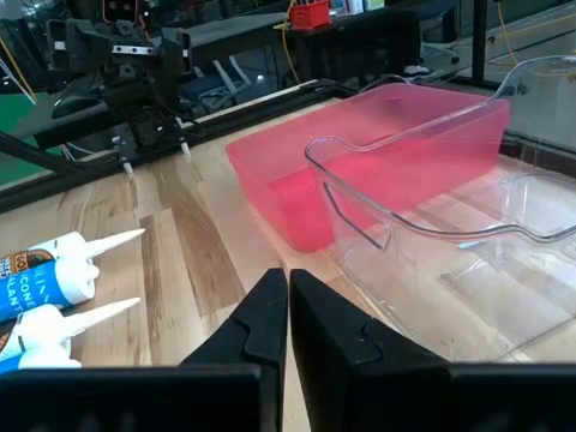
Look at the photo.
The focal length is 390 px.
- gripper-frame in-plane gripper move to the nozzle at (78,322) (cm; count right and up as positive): -15.3, -13.3
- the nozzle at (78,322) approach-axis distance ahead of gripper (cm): 16.4
